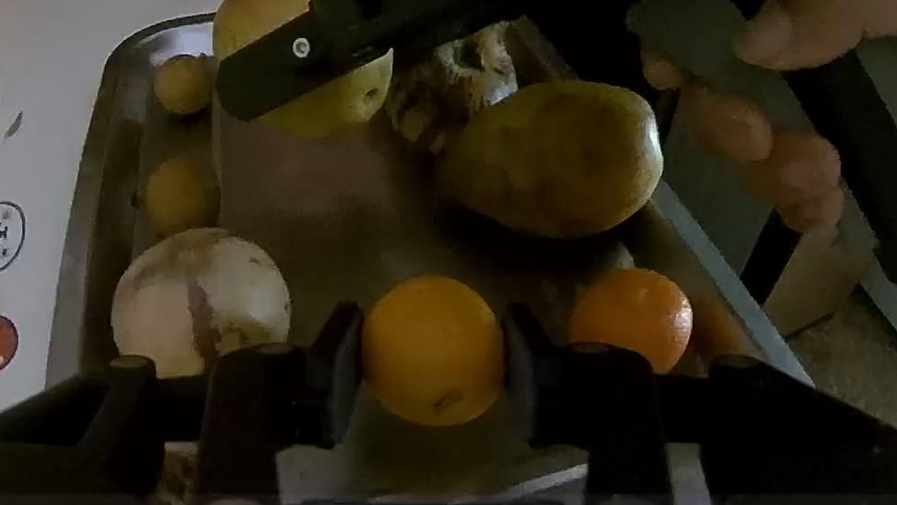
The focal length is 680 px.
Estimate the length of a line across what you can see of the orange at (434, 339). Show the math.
True span ≈ 3.1 cm
Opposite edges: (434, 275), (434, 427)
Span in the image = 427 − 275 = 152 px
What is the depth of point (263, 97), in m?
0.168
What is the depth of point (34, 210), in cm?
22.9
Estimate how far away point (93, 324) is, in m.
0.178
